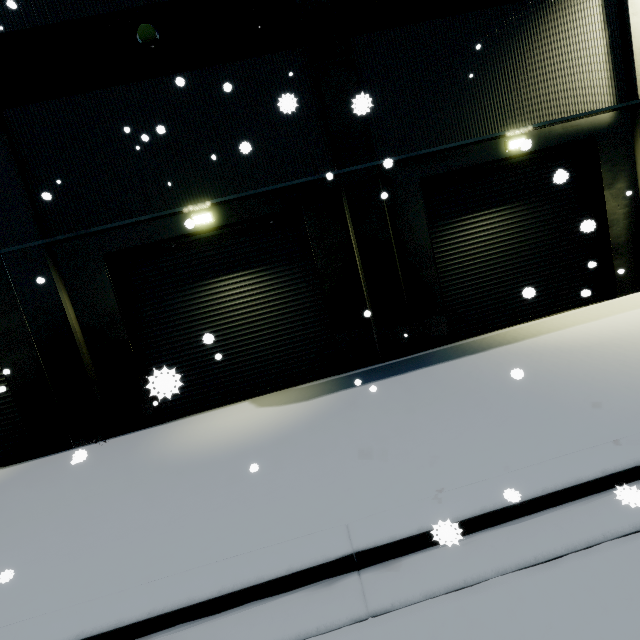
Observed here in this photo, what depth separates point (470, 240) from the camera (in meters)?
8.79

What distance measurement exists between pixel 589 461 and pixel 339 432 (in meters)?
3.19

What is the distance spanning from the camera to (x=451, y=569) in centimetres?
279

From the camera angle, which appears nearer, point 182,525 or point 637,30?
point 182,525

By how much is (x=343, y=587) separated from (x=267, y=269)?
6825 millimetres

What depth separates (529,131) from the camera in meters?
8.27

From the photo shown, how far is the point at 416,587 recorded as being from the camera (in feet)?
8.91

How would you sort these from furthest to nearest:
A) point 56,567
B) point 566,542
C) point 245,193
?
1. point 245,193
2. point 56,567
3. point 566,542

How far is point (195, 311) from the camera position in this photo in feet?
27.3

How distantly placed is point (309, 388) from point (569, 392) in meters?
5.06

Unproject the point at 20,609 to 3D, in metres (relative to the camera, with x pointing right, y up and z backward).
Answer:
(-3.10, -3.00, -3.31)

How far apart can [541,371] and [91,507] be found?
7.73 m

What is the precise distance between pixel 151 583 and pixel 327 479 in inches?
82.5

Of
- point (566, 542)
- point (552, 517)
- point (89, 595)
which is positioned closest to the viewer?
point (566, 542)

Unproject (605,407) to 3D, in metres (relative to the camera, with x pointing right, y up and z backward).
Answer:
(3.72, -1.14, -4.17)

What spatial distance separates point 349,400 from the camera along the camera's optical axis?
6.50 meters

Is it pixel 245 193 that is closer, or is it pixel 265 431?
pixel 265 431

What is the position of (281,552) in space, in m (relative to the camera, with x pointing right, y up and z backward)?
(-0.38, -2.29, -3.15)

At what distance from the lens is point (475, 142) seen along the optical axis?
8023mm

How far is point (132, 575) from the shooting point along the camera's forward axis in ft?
11.1

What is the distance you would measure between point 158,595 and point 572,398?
557 cm

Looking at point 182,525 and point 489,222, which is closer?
point 182,525

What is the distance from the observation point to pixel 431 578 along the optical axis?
9.05 ft
